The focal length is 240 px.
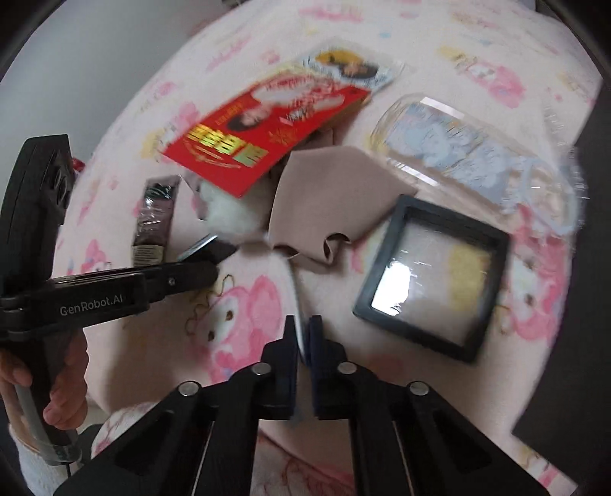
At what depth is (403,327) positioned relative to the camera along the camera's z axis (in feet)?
0.350

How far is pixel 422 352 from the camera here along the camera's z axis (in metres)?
0.104

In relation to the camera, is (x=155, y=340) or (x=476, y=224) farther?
(x=155, y=340)

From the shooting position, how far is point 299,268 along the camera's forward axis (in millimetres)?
138

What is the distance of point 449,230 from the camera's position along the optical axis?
11.2 cm

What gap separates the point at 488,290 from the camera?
9.4 centimetres

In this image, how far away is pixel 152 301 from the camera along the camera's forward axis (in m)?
0.121

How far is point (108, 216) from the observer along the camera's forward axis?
0.719 feet

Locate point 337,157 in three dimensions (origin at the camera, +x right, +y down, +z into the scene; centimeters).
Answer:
(2.0, -6.1, 12.7)

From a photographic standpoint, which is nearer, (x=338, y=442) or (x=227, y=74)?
(x=338, y=442)

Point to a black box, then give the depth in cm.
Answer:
(434, 280), 11.2 cm

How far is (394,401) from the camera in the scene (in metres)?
0.062

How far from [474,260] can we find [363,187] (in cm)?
7.6

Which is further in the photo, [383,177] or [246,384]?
[383,177]

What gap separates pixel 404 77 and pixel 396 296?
186 millimetres

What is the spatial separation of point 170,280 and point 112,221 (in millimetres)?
178

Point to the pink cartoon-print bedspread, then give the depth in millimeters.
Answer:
(183, 343), 154 millimeters

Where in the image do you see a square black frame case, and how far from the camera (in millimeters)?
(376, 290), 116 millimeters

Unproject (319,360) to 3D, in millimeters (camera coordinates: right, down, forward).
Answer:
(7, 37, 83)

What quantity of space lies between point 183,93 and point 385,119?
28.6 centimetres
